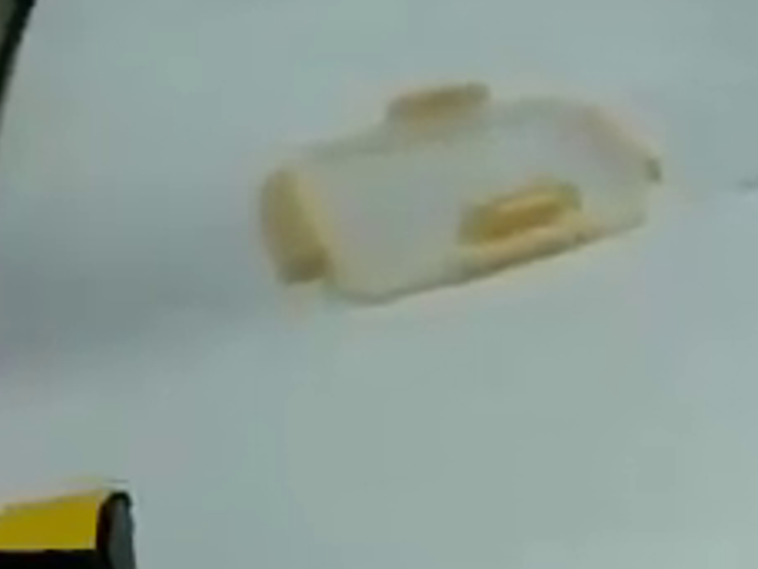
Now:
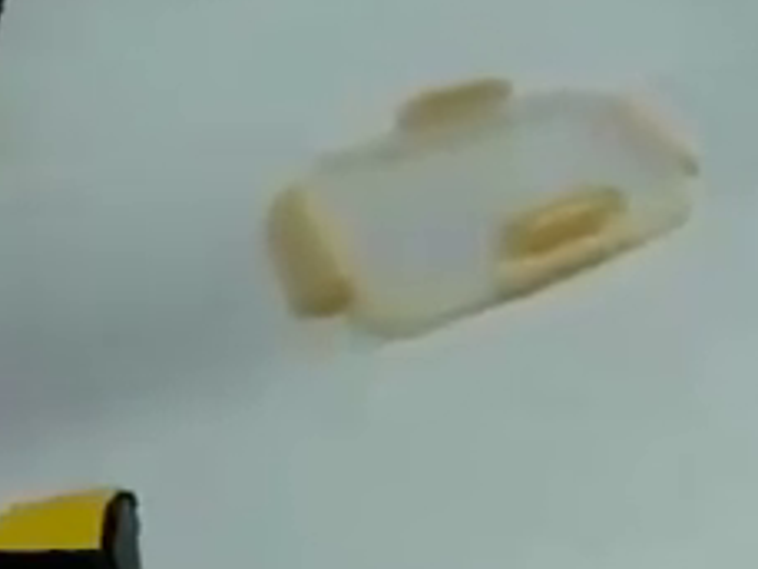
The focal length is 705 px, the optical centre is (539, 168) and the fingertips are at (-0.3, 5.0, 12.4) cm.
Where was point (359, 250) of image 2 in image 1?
[339, 227]
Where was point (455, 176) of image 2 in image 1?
[431, 168]
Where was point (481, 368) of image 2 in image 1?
[436, 336]
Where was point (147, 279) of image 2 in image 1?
[150, 244]
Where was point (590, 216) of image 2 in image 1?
[547, 208]
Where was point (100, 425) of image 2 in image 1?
[97, 370]
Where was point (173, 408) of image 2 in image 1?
[163, 357]
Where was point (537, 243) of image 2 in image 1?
[497, 229]
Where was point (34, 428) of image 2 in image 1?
[37, 369]
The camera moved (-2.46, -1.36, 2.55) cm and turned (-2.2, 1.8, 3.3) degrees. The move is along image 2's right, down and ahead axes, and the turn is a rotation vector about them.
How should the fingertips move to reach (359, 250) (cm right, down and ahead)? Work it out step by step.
Match in image 1: (339, 227)
Lens distortion: small
Corrected for the turn = (339, 227) rotated by (2.2, -1.8, -3.3) degrees = (318, 212)
Disparity in x = 318 - 359 = -41 px
Pixels from centre = 318 - 539 = -221 px
Depth = (focal length * move right - pixels from centre * move ahead) / disparity = (705 * (-2.46) - (-221) * 2.55) / (-41) = (-1734.3 - (-563.55)) / (-41) = -1170.75 / (-41) = 28.6 cm
Right of the camera: about -7.5 cm
Down from the camera: about 3.4 cm
From the fingertips = (right, down, depth) - fingertips = (-7.5, 3.4, 28.6) - (-0.3, 5.0, 12.4) = (-7.2, -1.6, 16.2) cm
Between the fingers? no
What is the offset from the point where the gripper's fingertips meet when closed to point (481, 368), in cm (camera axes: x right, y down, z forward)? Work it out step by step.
Match in image 1: (436, 336)
Lens distortion: small
Corrected for the turn = (436, 336) rotated by (2.2, -1.8, -3.3) degrees = (423, 315)
Disparity in x = 423 - 481 = -58 px
Pixels from centre = 423 - 539 = -116 px
Depth = (focal length * move right - pixels from centre * move ahead) / disparity = (705 * (-2.46) - (-116) * 2.55) / (-58) = (-1734.3 - (-295.8)) / (-58) = -1438.5 / (-58) = 24.8 cm
Right of the camera: about -2.1 cm
Down from the camera: about 7.2 cm
From the fingertips = (right, down, depth) - fingertips = (-2.1, 7.2, 24.8) - (-0.3, 5.0, 12.4) = (-1.8, 2.2, 12.4) cm
Between the fingers? no
